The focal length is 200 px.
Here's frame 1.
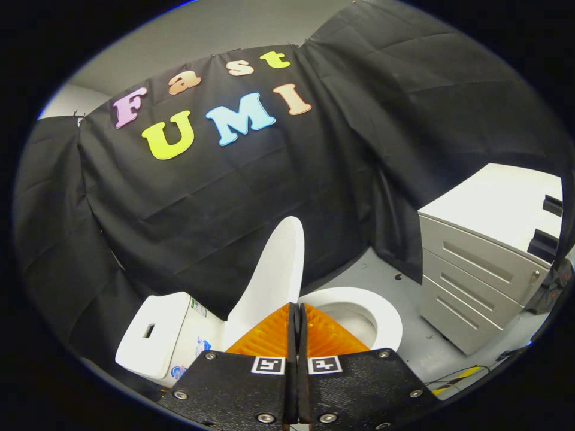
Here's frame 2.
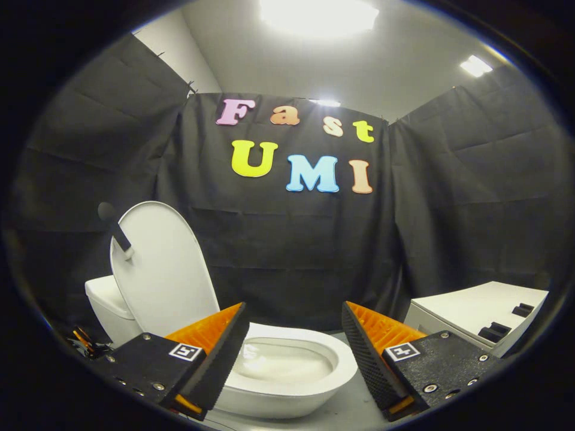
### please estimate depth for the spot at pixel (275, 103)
58.4 inches

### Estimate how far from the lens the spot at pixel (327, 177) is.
55.0 inches

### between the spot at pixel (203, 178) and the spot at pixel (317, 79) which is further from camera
The spot at pixel (317, 79)

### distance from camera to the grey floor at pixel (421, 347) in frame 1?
17.1 inches

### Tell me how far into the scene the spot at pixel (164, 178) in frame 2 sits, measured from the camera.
42.6 inches

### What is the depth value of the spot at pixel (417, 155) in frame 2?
47.6 inches

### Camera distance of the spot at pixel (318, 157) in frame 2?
56.0 inches

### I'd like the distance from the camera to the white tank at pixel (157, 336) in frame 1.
11.1 inches

